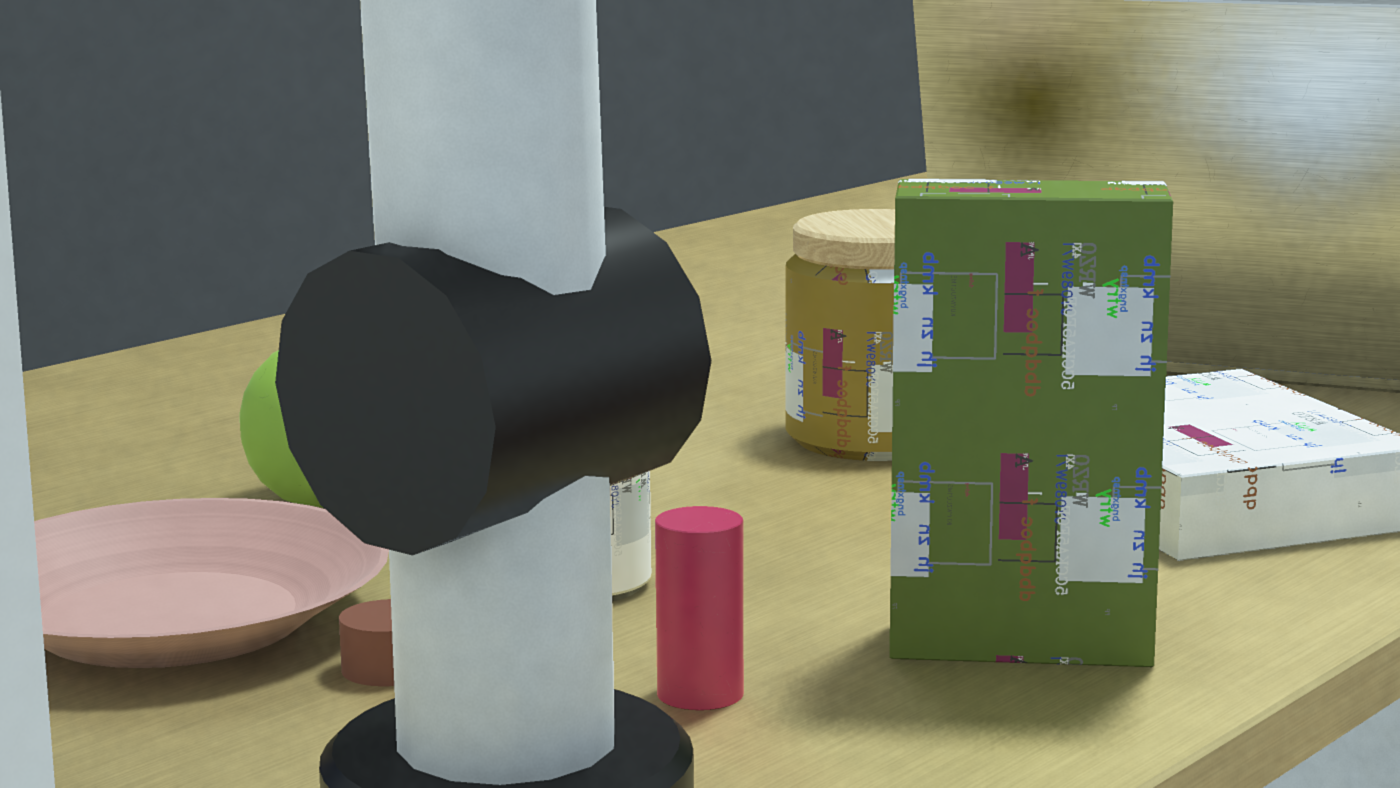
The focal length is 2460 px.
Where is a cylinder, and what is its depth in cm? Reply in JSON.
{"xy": [699, 607], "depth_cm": 85.0}
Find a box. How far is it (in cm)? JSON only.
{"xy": [1269, 468], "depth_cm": 102.0}
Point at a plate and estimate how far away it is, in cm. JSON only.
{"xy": [190, 578], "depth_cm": 99.1}
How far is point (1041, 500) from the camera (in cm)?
88.6
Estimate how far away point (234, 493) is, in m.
1.121
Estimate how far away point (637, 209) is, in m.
3.528
